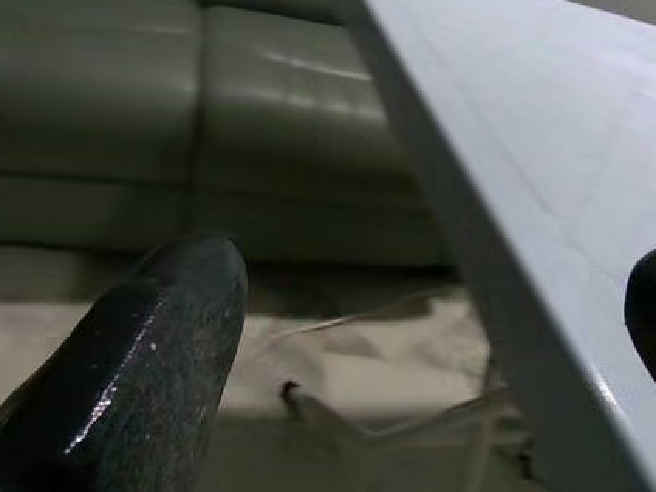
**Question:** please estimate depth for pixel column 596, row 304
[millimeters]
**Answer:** Around 243 mm.

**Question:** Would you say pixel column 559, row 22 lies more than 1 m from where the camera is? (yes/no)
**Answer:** No.

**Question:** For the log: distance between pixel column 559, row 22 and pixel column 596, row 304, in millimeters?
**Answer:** Around 528 mm.

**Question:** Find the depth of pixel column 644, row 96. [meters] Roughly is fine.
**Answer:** Around 0.52 m.

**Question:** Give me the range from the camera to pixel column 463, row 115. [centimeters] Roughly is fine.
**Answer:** Around 37 cm.

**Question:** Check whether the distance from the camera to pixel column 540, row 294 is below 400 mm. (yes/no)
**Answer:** Yes.

